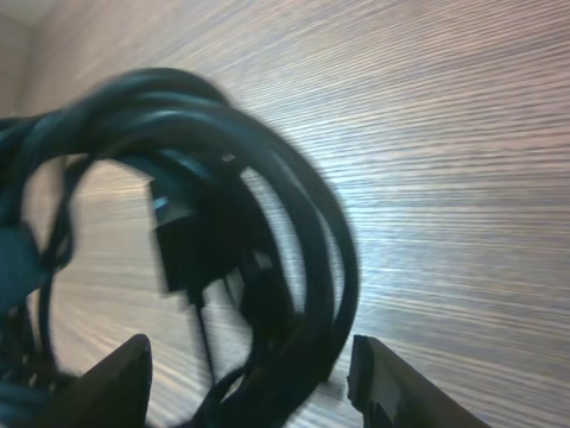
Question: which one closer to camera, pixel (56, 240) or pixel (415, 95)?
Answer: pixel (56, 240)

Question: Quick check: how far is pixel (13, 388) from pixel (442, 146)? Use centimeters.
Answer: 18.8cm

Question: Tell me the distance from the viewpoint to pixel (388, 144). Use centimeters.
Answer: 20.7cm

